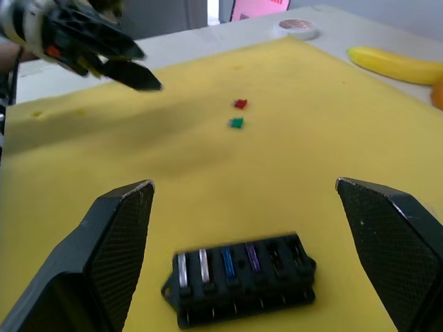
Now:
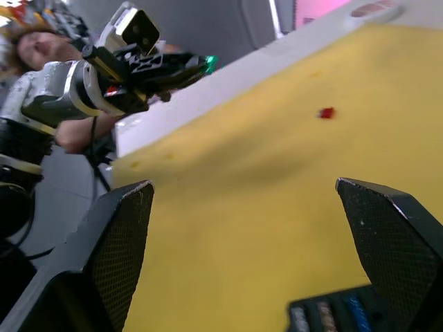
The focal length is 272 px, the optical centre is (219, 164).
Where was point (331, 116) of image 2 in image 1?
[245, 108]
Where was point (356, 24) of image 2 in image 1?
[281, 34]
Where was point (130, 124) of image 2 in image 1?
[38, 69]
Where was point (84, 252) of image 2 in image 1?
on the gripper
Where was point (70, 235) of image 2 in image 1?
on the gripper
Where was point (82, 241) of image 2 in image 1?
on the gripper
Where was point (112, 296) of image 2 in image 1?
on the gripper
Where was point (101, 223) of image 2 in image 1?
on the gripper
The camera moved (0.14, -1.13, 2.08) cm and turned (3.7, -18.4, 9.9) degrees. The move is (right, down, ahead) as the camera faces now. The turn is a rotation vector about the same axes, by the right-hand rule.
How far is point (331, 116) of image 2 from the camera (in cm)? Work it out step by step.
Same point in image 1: (245, 108)
Lens distortion: small
With the camera's turn undone = (245, 108) rotated by (-3.7, 18.4, -9.9) degrees = (328, 111)
Parallax in y = 111 - 116 = -5 px, too small to triangulate
Depth ≈ 34.8 cm
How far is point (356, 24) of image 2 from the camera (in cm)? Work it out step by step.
Same point in image 1: (281, 34)
Lens distortion: small
With the camera's turn undone = (281, 34) rotated by (-3.7, 18.4, -9.9) degrees = (354, 24)
Parallax in x = 354 - 356 = -2 px, too small to triangulate
Depth ≈ 56.6 cm
